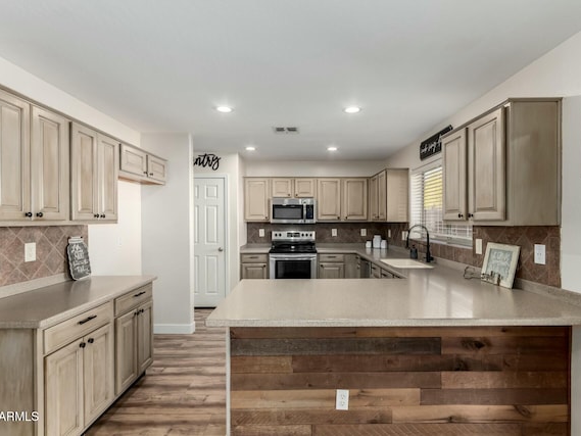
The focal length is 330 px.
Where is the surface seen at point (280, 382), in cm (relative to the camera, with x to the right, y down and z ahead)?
(-6, 90, 180)

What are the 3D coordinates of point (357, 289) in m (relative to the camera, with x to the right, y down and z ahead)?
(0.45, 0.48, 2.21)

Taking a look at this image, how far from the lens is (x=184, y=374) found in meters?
3.01

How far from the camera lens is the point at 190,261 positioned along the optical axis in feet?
13.1

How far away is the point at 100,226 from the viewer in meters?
3.20

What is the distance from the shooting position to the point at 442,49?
195 cm

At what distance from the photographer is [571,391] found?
178 cm

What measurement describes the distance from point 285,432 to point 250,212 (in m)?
4.00

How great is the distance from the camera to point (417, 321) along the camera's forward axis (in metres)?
1.56

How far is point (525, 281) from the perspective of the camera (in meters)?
2.17

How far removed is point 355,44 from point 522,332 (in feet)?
6.06

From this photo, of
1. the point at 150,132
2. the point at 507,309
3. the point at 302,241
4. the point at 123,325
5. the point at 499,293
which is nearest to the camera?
the point at 507,309

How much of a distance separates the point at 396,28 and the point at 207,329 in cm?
383

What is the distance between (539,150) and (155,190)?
3.70 m

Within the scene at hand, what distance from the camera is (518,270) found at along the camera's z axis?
2248mm

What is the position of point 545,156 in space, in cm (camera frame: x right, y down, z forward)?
(147, -35, 189)

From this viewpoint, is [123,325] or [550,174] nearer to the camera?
[550,174]

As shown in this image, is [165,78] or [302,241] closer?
[165,78]

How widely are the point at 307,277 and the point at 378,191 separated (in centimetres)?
167

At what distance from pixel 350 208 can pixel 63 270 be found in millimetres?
4070

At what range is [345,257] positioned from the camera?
509 cm

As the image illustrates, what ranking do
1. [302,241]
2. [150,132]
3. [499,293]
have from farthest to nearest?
1. [302,241]
2. [150,132]
3. [499,293]

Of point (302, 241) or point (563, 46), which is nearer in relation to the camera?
point (563, 46)
